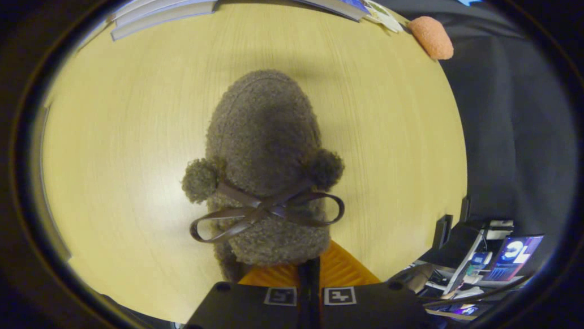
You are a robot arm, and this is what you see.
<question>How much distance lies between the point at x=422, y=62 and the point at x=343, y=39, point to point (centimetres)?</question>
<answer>22.9cm</answer>
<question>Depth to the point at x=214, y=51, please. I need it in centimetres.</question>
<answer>14.9cm</answer>
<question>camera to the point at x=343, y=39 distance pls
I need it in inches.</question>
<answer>7.9in</answer>
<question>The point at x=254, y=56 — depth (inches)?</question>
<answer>6.4in</answer>
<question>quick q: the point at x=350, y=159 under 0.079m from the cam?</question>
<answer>no</answer>
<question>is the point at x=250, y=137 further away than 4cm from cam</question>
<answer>yes</answer>
